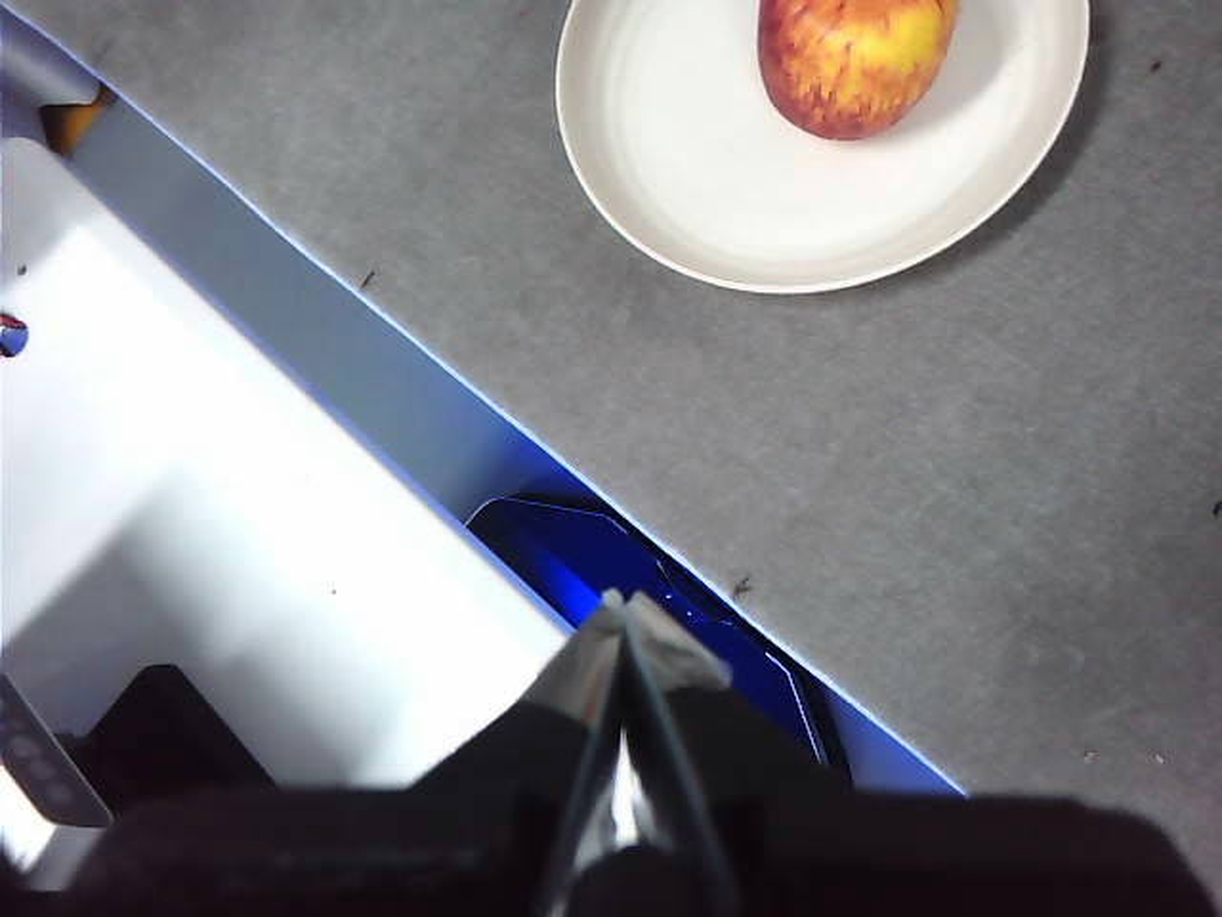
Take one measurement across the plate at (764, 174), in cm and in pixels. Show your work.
Physical size ≈ 18.8 cm
Edges: (564, 147), (1051, 147)
Apparent size = 1051 − 564 = 487 px
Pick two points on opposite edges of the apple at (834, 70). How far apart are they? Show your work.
Physical size ≈ 6.3 cm
Edges: (760, 70), (938, 70)
Apparent size = 938 − 760 = 178 px
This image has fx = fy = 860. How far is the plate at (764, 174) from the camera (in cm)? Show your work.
Depth = focal length × physical size ÷ apparent size = 860 × 18.8 ÷ 487 = 33.2 cm
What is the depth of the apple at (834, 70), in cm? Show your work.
Depth = focal length × physical size ÷ apparent size = 860 × 6.3 ÷ 178 = 30.4 cm
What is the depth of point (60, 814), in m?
0.328
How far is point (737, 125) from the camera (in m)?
0.366
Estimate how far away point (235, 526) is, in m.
0.409
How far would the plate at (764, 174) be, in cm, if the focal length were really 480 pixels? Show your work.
Depth = focal length × physical size ÷ apparent size = 480 × 18.8 ÷ 487 = 18.5 cm
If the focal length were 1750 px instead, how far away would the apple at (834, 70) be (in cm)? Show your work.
Depth = focal length × physical size ÷ apparent size = 1750 × 6.3 ÷ 178 = 61.9 cm
